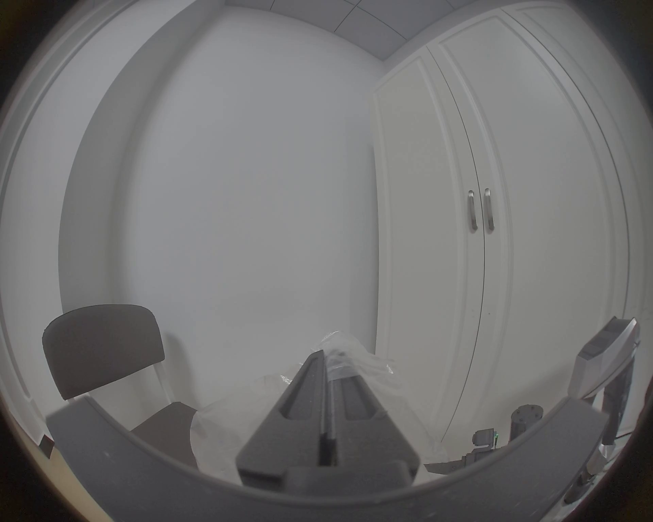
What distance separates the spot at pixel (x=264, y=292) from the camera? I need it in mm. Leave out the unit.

693

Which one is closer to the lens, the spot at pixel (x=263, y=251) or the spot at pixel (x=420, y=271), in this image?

spot at pixel (x=420, y=271)

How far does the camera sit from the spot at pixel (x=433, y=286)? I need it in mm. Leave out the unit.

491

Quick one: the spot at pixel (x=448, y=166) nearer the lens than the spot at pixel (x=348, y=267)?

Yep.

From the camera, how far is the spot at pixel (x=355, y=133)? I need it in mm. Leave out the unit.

938

